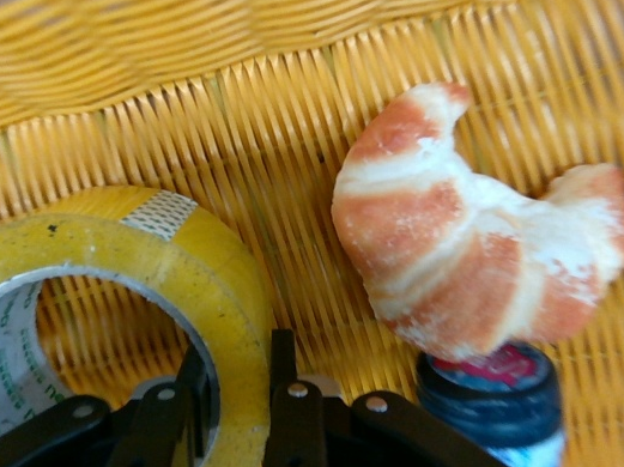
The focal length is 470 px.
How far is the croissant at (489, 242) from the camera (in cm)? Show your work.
True size ≈ 9.0 cm
Endpoints: (342, 165), (599, 300)
Apparent size = √((599 − 342)² + (300 − 165)²) = 290 px
Distance from the camera = focal length × true size ÷ apparent size = 470 × 9.0 ÷ 290 = 14.6 cm
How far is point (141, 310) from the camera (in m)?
0.193
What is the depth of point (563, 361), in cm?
18.8
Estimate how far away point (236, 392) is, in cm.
13.0
